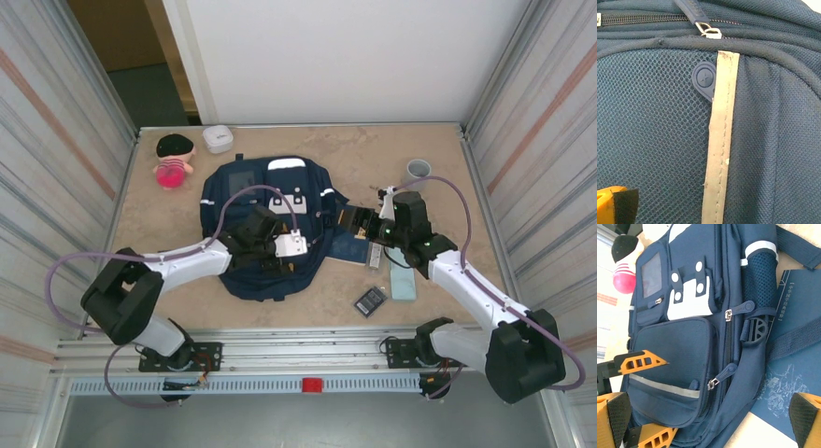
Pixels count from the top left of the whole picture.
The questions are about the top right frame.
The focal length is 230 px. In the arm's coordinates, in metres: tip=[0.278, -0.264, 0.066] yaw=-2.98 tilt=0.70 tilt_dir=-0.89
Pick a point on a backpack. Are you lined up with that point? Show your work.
Backpack: pixel (648, 136)
Going straight down, the gripper lands at: (731, 196)
Gap right in the image ≈ -0.042 m
Gap up in the image ≈ 0.025 m
Image right, in the arm's axes = (cos(yaw), sin(yaw)) = (cos(-2.98), sin(-2.98)) = (-0.987, -0.161)
Image up, in the arm's axes = (-sin(yaw), cos(yaw)) = (0.161, -0.987)
Move = gap right × image right + gap up × image up = -0.042 × (-0.987, -0.161) + 0.025 × (0.161, -0.987) = (0.045, -0.018) m
Goal = tip + move = (0.278, -0.264) + (0.045, -0.018) = (0.323, -0.282) m
Distance to move = √(0.045² + (-0.018)²) = 0.048 m
Lined up (within 0.02 m)? 0.048 ≥ 0.02, so no
